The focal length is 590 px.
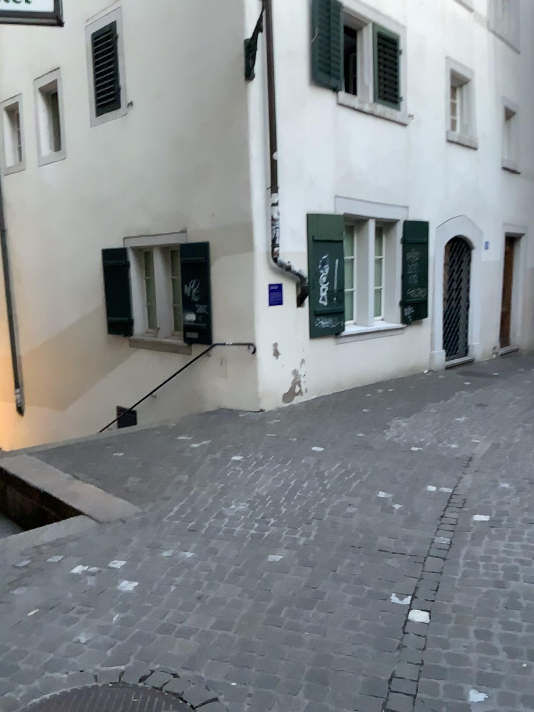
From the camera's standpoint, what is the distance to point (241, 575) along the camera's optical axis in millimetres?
3182

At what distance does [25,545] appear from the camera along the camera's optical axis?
12.2ft

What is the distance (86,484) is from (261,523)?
170cm

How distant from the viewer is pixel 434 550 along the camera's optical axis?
3523 millimetres

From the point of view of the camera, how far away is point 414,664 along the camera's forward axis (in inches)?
94.5

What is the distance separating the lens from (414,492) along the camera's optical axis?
4.53 m

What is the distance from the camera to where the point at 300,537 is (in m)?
3.71

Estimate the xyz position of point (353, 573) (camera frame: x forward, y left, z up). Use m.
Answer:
(3.23, -0.48, -1.22)

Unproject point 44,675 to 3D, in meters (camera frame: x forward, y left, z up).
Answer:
(2.26, 0.84, -1.25)

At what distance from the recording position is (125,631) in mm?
2611

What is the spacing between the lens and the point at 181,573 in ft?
10.6

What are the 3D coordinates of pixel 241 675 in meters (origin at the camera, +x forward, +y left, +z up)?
(2.31, 0.09, -1.27)

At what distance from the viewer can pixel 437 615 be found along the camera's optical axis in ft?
9.18

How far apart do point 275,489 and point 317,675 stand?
228cm
